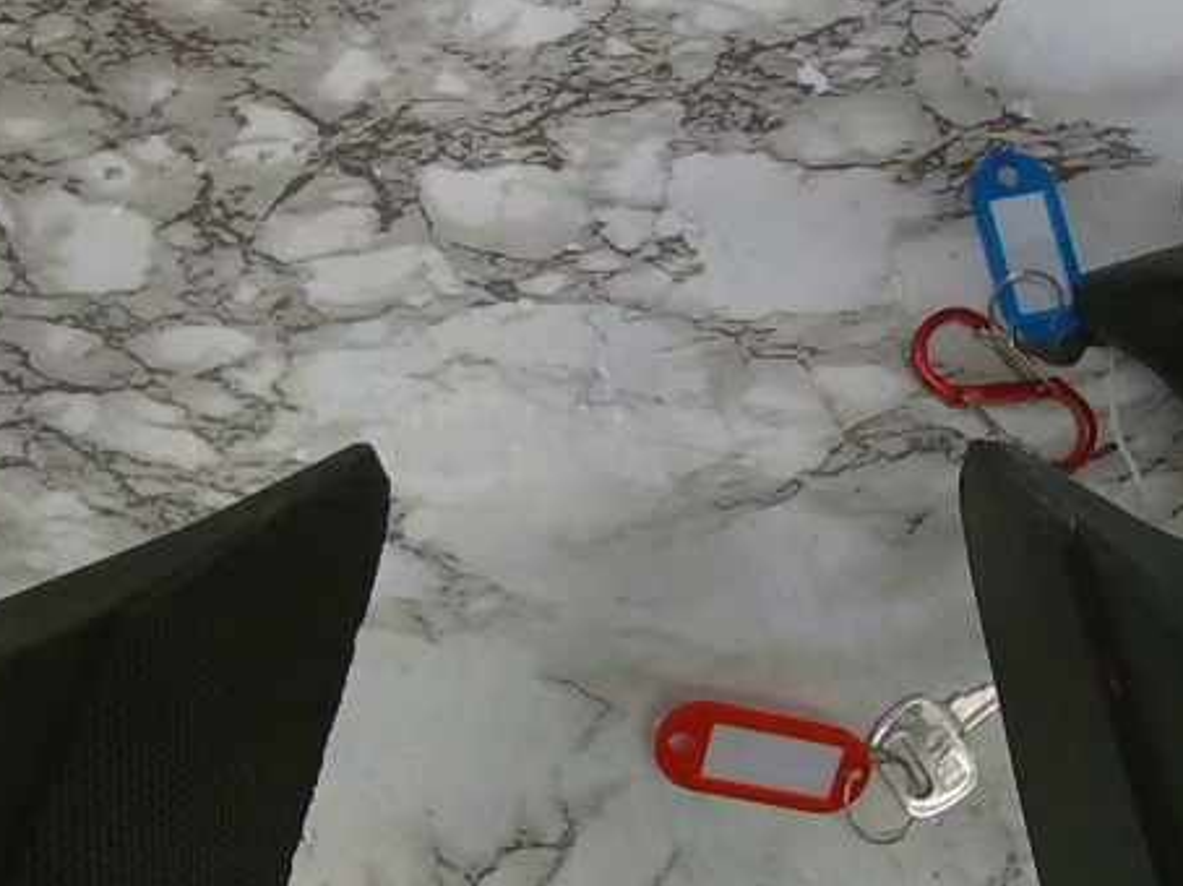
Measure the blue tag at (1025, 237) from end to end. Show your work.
Real size ≈ 4.9 cm
Edge pixels: (1003, 151), (1052, 340)
Size in the image = √((1052 - 1003)² + (340 - 151)²) = 195 px
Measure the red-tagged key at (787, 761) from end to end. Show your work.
Real size ≈ 4.9 cm
Edge pixels: (656, 737), (869, 777)
Size in the image = √((869 - 656)² + (777 - 737)²) = 217 px
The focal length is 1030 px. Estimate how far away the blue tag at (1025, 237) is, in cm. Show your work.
Depth = focal length · real size / size in the image = 1030 · 4.9 / 195 = 25.9 cm
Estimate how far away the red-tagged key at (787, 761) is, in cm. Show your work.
Depth = focal length · real size / size in the image = 1030 · 4.9 / 217 = 23.3 cm
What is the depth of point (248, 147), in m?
0.238
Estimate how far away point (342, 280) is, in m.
0.236
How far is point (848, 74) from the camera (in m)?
0.259
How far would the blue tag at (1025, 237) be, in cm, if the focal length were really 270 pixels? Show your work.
Depth = focal length · real size / size in the image = 270 · 4.9 / 195 = 6.8 cm
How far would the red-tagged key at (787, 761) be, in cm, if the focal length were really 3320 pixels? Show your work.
Depth = focal length · real size / size in the image = 3320 · 4.9 / 217 = 75.0 cm
